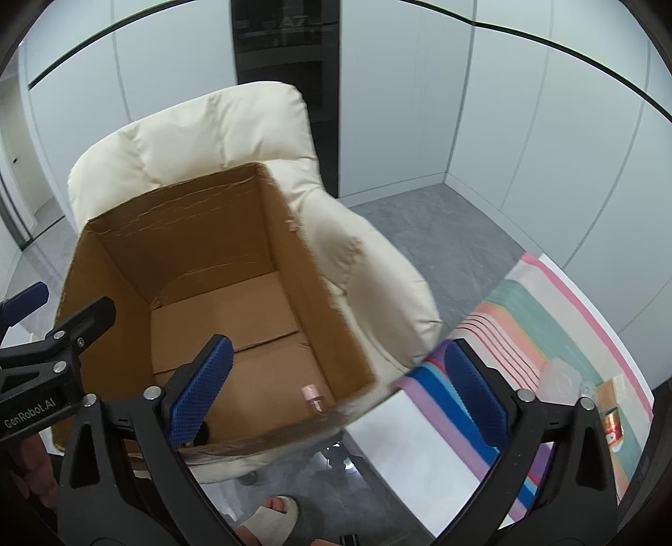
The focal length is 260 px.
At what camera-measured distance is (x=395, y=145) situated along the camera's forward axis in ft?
3.659

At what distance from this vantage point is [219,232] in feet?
1.174

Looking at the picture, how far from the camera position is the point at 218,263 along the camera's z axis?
398mm

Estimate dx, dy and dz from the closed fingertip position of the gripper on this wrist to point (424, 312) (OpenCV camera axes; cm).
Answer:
(10.8, 2.3, 17.3)

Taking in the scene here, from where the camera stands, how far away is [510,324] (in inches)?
13.32

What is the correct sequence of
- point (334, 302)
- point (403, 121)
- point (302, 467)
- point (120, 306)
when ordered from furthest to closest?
point (403, 121) → point (302, 467) → point (120, 306) → point (334, 302)

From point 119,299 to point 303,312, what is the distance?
0.928 feet

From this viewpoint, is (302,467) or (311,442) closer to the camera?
(311,442)

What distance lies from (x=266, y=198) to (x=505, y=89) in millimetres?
1245

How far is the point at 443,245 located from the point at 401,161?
0.472 meters

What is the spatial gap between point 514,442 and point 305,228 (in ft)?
1.445

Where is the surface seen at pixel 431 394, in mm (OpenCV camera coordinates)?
(119, 162, 281)

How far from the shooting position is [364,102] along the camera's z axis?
89.1 centimetres

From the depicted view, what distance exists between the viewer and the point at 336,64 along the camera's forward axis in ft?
2.376

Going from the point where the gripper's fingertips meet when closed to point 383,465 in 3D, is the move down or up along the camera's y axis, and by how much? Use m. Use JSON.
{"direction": "down", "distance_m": 0.192}

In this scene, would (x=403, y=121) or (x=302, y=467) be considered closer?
(x=302, y=467)

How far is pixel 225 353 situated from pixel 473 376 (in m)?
0.097

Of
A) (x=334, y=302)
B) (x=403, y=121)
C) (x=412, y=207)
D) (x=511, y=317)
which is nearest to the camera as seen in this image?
(x=334, y=302)

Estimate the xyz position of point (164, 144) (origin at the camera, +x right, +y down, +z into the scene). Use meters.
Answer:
(-0.320, -0.223, 0.364)

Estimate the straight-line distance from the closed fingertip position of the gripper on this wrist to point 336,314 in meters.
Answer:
0.042

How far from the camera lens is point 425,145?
1.196m

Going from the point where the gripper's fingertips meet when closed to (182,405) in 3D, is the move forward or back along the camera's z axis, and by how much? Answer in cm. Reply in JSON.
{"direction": "back", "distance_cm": 6.9}

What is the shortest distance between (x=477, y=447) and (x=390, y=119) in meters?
1.167

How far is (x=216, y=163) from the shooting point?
1.431 feet

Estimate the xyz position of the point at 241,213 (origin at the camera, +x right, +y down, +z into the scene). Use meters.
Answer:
(-0.137, -0.073, 0.352)

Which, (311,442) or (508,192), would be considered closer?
(311,442)

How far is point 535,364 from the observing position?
11.39 inches
